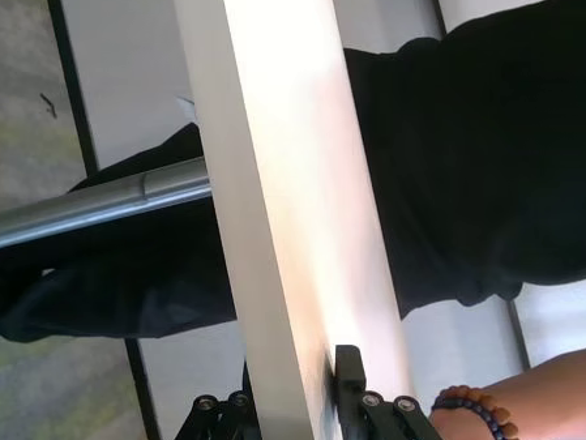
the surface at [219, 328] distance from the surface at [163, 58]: 0.74 metres
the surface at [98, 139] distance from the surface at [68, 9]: 0.39 metres
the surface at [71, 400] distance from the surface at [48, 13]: 1.04 metres
